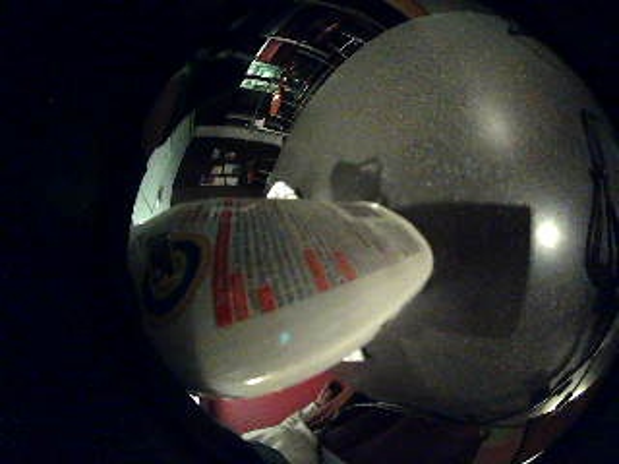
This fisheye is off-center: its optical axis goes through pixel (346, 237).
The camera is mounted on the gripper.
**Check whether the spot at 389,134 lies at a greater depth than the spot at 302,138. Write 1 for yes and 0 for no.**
0

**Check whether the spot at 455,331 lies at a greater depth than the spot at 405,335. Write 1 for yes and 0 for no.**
0

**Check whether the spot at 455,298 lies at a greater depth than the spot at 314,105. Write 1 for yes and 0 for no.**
0

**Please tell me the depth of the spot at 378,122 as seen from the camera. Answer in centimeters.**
about 14.9 centimeters

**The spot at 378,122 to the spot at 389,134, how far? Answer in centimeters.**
about 2.9 centimeters

